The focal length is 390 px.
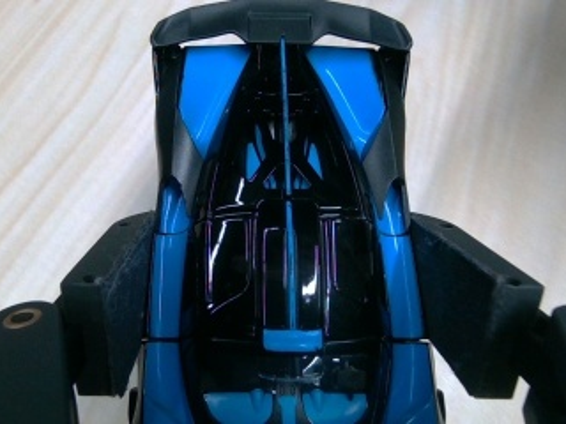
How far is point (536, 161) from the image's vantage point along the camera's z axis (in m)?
0.162

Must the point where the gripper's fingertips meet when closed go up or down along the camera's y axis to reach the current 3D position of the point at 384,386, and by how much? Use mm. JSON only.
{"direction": "down", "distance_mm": 27}

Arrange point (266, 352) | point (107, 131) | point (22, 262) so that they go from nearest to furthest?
point (266, 352) → point (22, 262) → point (107, 131)

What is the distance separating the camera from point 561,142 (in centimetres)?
16.5

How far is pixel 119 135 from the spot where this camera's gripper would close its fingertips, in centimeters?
9.3

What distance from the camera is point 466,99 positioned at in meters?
0.171

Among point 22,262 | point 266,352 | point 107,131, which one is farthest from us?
point 107,131

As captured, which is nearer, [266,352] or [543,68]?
[266,352]

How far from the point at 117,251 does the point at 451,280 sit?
0.065m

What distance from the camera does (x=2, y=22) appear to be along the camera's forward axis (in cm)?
18.0

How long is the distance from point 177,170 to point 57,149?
0.106 m

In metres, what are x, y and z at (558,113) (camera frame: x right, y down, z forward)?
(0.113, -0.041, 0.170)

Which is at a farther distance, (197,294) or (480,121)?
(480,121)

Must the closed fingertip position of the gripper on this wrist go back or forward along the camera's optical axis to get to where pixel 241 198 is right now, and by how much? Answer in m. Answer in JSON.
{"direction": "back", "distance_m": 0.029}

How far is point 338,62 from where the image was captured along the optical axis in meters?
0.092

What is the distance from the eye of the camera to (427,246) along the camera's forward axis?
8.4 cm

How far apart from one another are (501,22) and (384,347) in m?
0.176

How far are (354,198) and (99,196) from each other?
11.0 cm

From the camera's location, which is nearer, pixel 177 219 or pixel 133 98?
pixel 177 219

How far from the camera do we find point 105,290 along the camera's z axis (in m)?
0.061

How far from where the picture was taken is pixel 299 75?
0.092m

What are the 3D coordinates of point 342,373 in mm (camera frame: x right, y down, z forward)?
(12, 33, 79)

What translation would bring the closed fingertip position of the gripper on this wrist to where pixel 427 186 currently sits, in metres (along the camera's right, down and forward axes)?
(0.058, -0.018, 0.043)

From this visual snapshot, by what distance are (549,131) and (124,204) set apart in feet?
0.575

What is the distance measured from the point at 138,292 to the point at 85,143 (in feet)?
0.363

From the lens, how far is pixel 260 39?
0.089 metres

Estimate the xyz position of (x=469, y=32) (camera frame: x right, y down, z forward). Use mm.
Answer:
(85, -82, 184)
